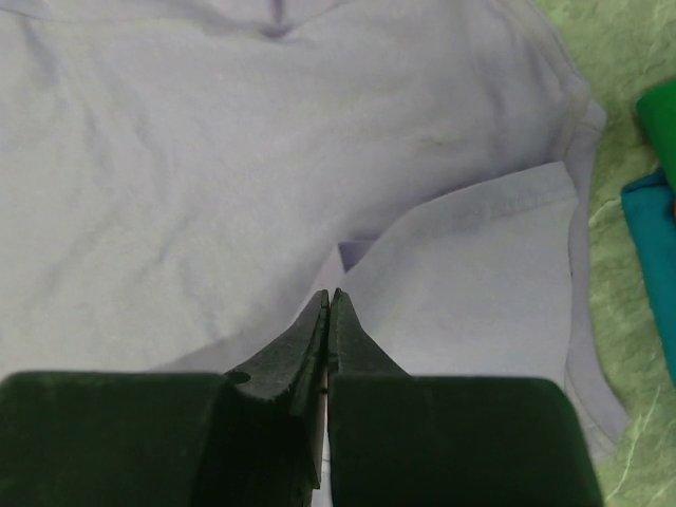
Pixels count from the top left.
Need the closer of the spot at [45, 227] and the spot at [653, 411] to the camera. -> spot at [45, 227]
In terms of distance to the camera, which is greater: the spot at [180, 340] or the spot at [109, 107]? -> spot at [180, 340]
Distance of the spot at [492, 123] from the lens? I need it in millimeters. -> 210
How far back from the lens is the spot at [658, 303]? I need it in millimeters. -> 229
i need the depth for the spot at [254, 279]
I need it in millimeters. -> 229
